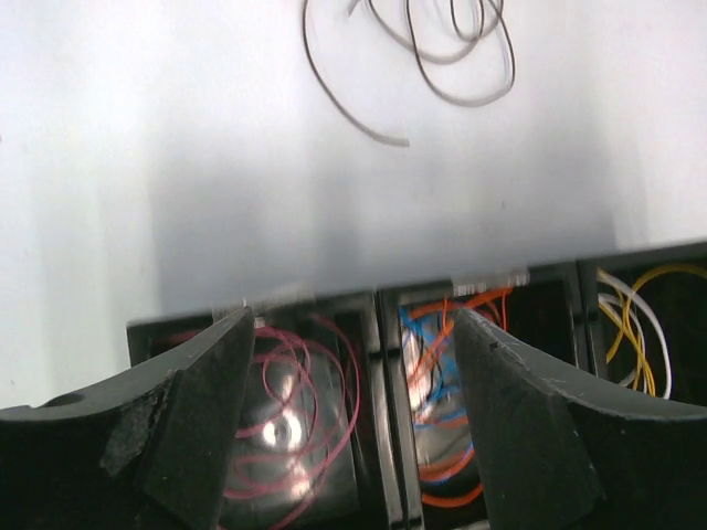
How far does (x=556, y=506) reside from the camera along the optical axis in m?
0.077

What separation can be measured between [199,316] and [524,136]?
0.884ft

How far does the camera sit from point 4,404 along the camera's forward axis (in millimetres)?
253

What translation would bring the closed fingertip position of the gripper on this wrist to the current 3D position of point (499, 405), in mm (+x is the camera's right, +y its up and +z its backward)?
(36, -16, 45)

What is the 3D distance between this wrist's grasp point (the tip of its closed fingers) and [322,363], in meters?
0.148

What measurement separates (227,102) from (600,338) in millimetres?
277

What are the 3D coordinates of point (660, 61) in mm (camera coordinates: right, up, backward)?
(254, 174, -358)

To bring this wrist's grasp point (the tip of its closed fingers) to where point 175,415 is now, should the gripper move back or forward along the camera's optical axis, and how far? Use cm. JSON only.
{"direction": "back", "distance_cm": 6.3}

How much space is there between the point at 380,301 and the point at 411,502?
0.107 m

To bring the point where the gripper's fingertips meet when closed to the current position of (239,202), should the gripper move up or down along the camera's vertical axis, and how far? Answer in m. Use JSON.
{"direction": "up", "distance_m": 0.061}

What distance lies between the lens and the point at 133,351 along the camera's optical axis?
0.198 meters

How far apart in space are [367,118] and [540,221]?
15.4 cm

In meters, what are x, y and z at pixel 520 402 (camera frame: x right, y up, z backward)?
(0.035, -0.028, -0.091)

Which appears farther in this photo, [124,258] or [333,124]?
[333,124]

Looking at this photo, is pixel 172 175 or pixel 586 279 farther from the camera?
pixel 172 175

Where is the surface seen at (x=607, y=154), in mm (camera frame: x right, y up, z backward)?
(201, 92, -345)

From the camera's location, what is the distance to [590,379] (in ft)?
0.286

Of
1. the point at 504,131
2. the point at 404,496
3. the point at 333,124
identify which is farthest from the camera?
the point at 504,131

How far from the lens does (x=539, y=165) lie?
0.332 metres

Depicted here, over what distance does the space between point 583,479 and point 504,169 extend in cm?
29.1

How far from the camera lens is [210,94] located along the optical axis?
0.282m

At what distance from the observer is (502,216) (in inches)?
12.76

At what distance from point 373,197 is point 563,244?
15.6 centimetres

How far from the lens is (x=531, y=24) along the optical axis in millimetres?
334

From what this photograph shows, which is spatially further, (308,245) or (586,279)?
(308,245)

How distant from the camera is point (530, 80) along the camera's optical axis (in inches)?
13.08

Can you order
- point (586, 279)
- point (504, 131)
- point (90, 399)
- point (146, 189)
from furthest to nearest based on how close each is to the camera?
point (504, 131) > point (146, 189) > point (586, 279) > point (90, 399)
